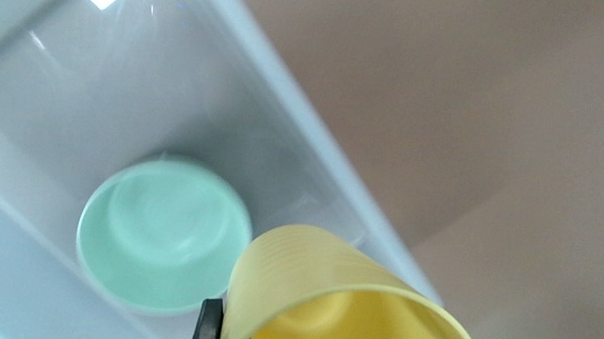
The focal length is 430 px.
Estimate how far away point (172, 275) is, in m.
0.350
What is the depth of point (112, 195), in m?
0.326
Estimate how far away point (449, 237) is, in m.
0.395
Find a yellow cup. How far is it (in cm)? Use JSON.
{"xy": [307, 295], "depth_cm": 12.2}
